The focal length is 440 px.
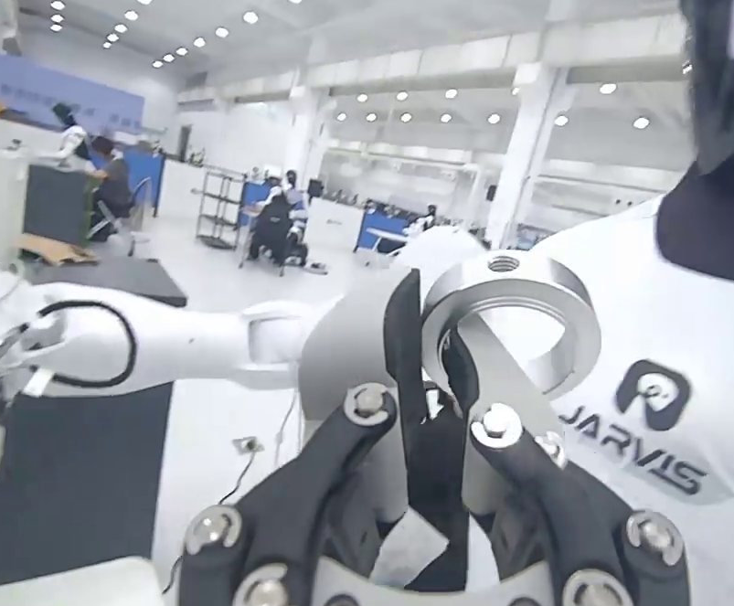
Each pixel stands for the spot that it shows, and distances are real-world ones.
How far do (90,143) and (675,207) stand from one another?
4821 millimetres

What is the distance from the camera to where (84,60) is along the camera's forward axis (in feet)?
24.00

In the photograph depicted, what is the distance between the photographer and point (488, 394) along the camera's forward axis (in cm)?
9.8

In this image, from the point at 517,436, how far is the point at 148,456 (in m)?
1.29

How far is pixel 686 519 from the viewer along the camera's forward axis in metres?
0.17

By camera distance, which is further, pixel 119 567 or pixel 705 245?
pixel 119 567

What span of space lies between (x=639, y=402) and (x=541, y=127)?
675.6 centimetres

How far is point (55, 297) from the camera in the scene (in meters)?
0.42

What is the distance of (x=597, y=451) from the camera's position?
0.20 metres

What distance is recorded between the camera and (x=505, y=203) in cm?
630.0

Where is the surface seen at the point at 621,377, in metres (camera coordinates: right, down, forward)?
(0.128, 0.038, 0.204)

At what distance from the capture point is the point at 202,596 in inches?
2.59

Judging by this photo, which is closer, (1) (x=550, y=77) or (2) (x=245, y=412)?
(2) (x=245, y=412)

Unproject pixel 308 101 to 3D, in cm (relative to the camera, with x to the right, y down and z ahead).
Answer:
(-97.1, -336.4, 752.8)

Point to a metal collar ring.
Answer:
[579,335]

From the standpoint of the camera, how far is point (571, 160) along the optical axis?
6109 mm

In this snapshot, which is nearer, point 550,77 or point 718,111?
point 718,111

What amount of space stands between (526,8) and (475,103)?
150.3 centimetres
